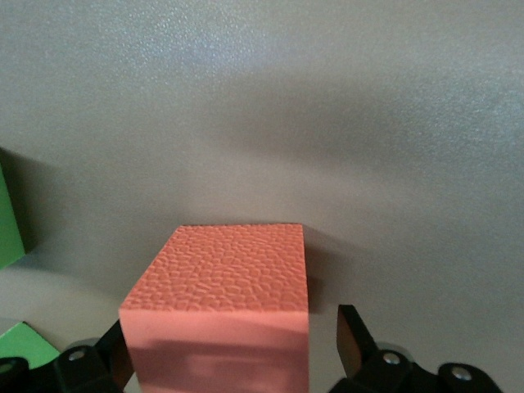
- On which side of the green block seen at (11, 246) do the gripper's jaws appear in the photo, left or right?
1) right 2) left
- 1
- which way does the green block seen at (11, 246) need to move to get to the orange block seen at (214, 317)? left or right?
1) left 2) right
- 2
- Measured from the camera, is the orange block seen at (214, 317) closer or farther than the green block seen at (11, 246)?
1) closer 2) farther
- 1
